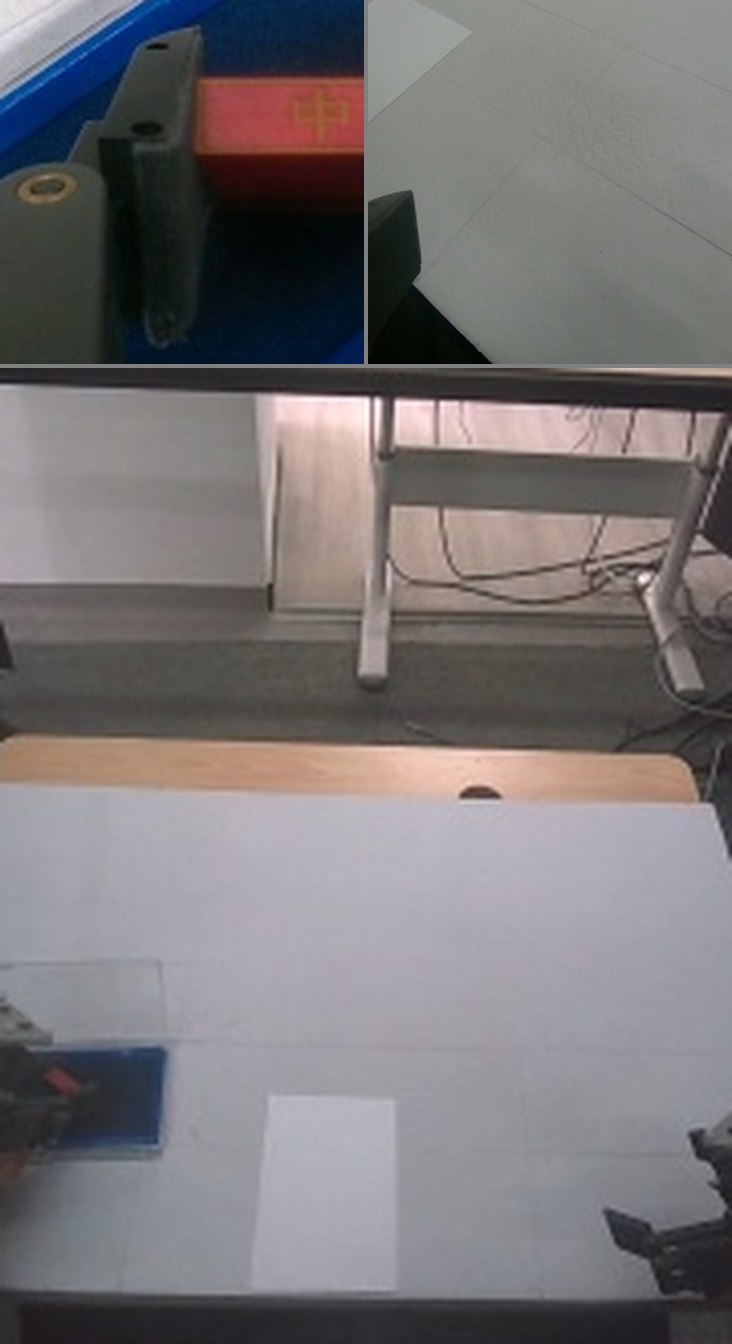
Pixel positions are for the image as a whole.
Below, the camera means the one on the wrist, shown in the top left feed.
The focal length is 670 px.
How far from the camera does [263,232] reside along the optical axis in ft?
0.402

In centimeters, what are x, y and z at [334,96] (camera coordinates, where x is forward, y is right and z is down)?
(9.8, 2.3, -1.3)

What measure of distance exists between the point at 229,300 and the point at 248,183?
0.026 meters

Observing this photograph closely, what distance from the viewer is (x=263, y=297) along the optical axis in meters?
0.120

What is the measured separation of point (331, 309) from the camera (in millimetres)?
118

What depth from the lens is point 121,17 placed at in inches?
5.22

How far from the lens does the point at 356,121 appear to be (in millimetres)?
97

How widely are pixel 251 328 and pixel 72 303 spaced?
0.062 metres

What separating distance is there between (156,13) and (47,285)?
79mm

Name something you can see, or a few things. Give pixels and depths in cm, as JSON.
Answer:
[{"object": "small red block", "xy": [309, 134], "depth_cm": 9.6}]

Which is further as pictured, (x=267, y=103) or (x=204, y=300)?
(x=204, y=300)

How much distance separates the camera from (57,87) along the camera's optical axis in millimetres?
131

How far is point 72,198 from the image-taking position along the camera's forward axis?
79mm

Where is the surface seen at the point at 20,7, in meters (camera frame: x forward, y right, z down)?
(0.154, -0.036, -0.039)

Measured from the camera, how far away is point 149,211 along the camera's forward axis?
0.084 meters
